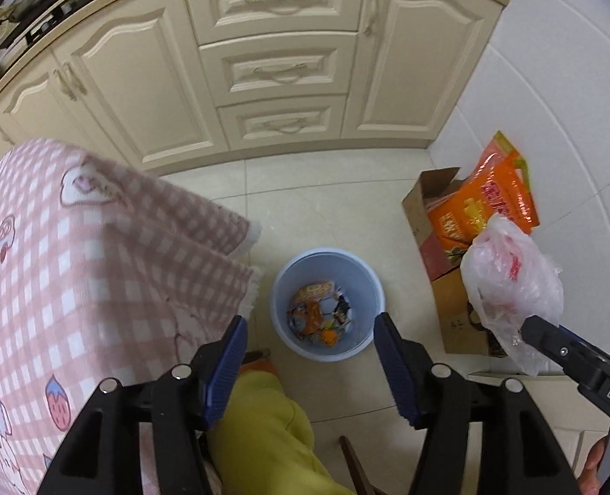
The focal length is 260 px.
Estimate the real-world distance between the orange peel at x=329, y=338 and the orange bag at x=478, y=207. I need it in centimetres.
58.2 cm
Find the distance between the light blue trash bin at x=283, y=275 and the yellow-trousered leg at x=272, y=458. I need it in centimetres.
38.5 cm
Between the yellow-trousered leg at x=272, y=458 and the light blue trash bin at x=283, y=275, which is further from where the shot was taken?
the light blue trash bin
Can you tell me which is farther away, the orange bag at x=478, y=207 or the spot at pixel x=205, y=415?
the orange bag at x=478, y=207
